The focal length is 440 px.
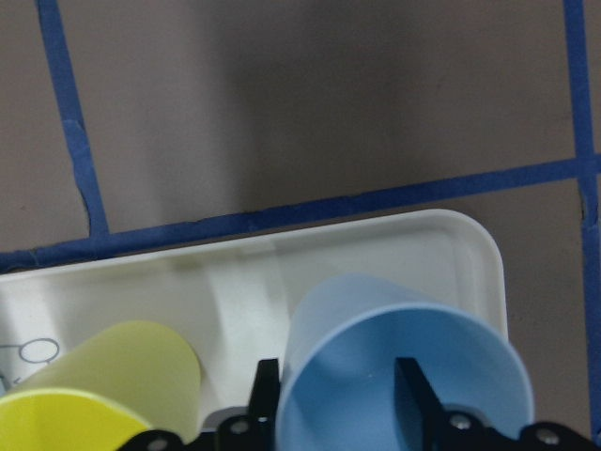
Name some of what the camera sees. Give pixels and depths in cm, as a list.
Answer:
- yellow cup [104, 385]: 13.6 cm

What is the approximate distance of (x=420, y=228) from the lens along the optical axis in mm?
212

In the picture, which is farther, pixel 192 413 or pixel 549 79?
pixel 549 79

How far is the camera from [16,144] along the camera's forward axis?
0.639 feet

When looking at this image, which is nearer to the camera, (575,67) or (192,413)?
(192,413)

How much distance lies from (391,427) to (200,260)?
0.11 metres

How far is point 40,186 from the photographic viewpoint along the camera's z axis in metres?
0.20

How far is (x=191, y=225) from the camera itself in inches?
8.13

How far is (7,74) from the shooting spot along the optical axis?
19.0 centimetres

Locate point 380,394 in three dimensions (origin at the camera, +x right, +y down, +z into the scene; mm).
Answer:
(32, 69, 179)

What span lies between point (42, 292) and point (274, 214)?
0.11 meters

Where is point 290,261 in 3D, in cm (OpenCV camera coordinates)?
(-0.6, 1.7, 21.0)

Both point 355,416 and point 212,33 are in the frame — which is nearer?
point 355,416

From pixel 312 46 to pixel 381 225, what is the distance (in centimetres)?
8.9

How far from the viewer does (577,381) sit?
0.24m

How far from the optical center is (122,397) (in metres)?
0.13

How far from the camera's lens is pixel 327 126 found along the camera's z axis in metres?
0.20

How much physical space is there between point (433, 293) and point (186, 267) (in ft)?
0.40
